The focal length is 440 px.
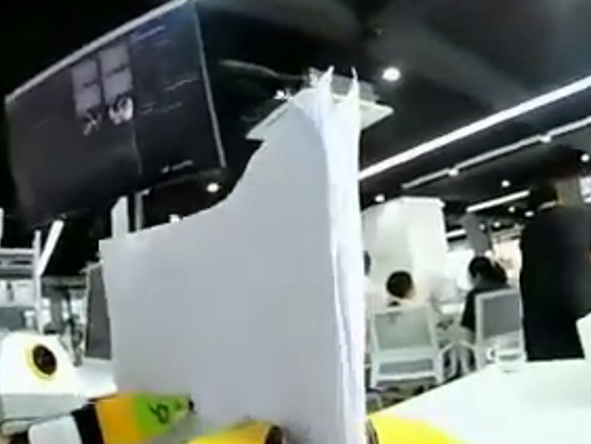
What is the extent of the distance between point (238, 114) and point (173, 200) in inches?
86.80

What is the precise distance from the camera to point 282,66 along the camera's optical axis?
3.378 metres

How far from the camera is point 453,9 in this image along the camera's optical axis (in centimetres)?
280.3

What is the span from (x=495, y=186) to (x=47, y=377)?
6.770 metres

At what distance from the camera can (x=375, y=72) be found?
140.28 inches

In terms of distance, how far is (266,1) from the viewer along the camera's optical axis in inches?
104.84

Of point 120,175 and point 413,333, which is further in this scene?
point 413,333

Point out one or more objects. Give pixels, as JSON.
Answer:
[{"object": "papers", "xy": [257, 299]}]

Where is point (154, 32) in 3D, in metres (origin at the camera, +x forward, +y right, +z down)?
(0.790, -0.282, -0.372)

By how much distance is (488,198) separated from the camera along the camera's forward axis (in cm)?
631.3

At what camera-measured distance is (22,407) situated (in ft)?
0.749

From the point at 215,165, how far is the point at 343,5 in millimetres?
2442

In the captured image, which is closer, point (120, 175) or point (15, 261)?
point (120, 175)

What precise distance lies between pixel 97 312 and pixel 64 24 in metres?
2.453

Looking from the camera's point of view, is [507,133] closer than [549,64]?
No

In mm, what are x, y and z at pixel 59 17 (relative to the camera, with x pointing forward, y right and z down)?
(2410, -1570, -1339)

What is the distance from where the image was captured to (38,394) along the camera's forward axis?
24.5cm

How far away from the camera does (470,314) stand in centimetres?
270.7
